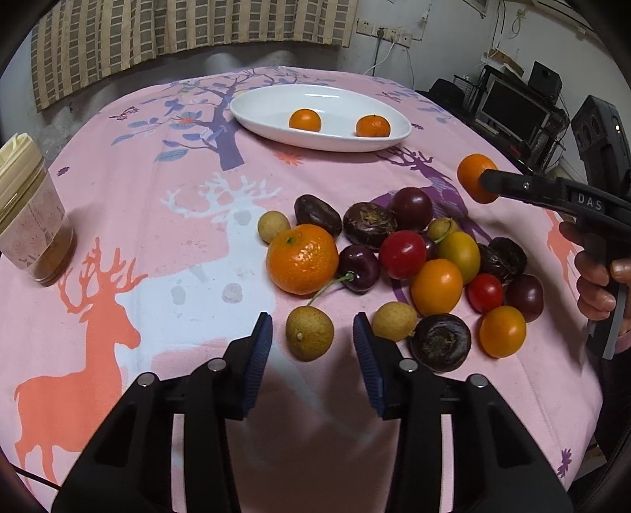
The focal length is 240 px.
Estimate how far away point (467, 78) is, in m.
0.912
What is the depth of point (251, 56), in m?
0.737
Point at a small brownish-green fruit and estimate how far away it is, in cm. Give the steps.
Location: (310, 332)
Endpoints: (285, 333), (333, 333)
Span in the image = 333 - 285 = 48 px
Physical span ≈ 2.4 cm
Distance = focal length · physical span / span in the image = 240 · 2.4 / 48 = 12.0 cm
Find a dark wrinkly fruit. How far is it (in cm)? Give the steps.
Location: (312, 210)
Endpoints: (294, 205), (341, 223)
Span in the image = √((341 - 294)² + (223 - 205)²) = 50 px
Physical span ≈ 3.6 cm
Distance = focal length · physical span / span in the image = 240 · 3.6 / 50 = 17.3 cm
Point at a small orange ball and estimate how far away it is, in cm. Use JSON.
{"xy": [469, 170], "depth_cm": 15.7}
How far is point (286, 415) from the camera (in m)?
0.104
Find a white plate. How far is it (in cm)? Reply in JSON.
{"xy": [266, 109], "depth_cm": 31.2}
